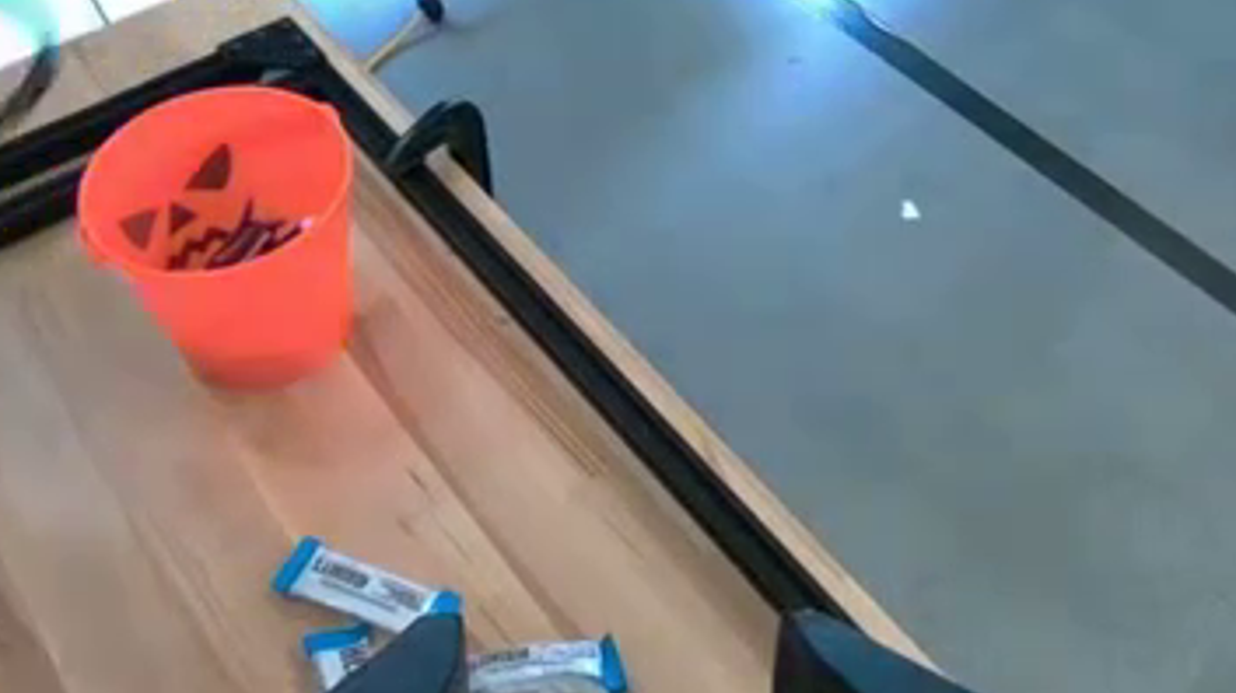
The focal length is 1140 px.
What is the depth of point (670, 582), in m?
0.59
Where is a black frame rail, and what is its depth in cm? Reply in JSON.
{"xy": [5, 190], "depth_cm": 77.3}
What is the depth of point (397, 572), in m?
0.60
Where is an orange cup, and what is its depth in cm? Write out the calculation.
Position in the image: (215, 183)
Edge pixels: (215, 89), (215, 379)
Span in pixels = 379 - 89 = 290 px
Real span: about 16.8 cm
Depth = focal length * real span / span in pixels = 1140 * 16.8 / 290 = 66.0 cm
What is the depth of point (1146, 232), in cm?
188.2
